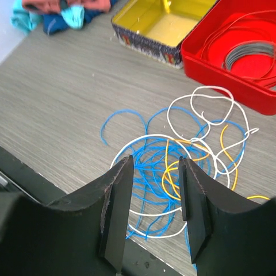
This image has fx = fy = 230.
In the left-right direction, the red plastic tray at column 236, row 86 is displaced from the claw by one hundred fifteen millimetres right.
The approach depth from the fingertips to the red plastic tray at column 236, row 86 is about one hundred ninety-four millimetres.
